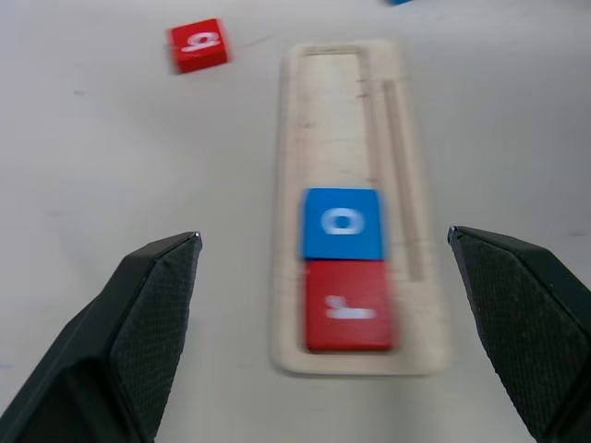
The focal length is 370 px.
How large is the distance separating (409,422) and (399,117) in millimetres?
129

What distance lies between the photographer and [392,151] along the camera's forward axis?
164 mm

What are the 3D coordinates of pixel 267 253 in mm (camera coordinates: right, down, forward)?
(-12, 13, 145)

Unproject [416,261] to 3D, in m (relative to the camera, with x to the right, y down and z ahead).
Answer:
(0.046, 0.015, 0.140)

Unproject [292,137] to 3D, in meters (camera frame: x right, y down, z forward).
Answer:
(-0.002, -0.040, 0.172)

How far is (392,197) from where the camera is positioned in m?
0.152

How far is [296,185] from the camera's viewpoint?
0.159 meters

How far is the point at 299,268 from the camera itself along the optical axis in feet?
0.451

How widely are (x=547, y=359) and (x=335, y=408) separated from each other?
70 mm

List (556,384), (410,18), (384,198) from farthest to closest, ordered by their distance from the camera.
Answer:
(410,18) > (384,198) > (556,384)

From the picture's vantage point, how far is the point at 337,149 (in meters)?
0.166

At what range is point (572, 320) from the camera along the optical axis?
0.059m

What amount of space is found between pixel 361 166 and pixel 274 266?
0.193 feet

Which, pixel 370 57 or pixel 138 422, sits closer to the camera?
pixel 138 422

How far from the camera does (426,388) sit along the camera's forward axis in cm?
11.8

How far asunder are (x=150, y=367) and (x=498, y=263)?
75mm

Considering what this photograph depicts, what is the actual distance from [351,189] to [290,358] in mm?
71

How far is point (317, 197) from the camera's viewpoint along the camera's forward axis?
0.490ft

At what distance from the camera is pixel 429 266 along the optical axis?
0.140m

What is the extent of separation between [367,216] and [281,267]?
0.130 feet

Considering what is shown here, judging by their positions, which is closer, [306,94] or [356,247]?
[356,247]

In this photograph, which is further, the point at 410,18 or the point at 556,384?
the point at 410,18

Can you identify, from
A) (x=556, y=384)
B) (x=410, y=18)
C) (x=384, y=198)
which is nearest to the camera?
(x=556, y=384)
